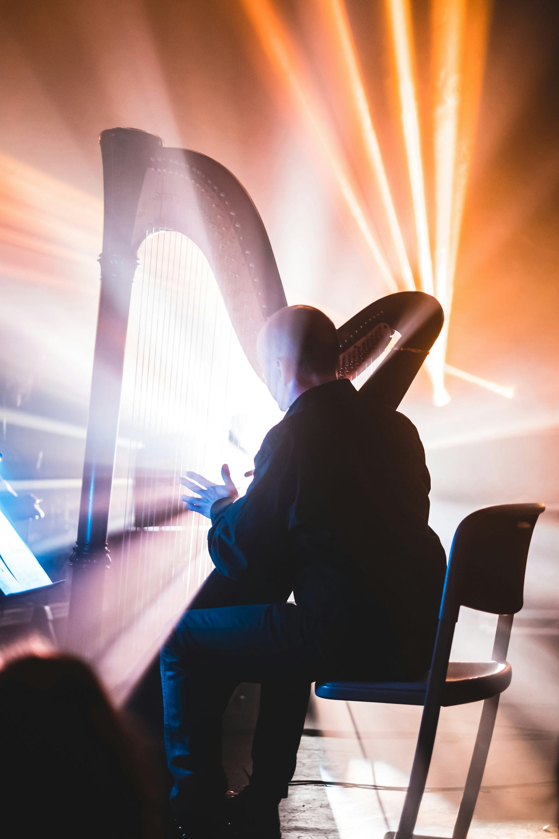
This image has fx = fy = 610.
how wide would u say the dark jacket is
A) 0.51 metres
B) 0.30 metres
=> A)
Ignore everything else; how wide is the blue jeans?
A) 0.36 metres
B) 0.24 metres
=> A)
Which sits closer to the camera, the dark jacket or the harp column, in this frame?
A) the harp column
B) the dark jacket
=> B)
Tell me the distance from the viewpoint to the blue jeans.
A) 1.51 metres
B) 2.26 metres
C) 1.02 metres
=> A)
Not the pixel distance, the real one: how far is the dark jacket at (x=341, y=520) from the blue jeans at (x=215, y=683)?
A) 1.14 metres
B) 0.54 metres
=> B)
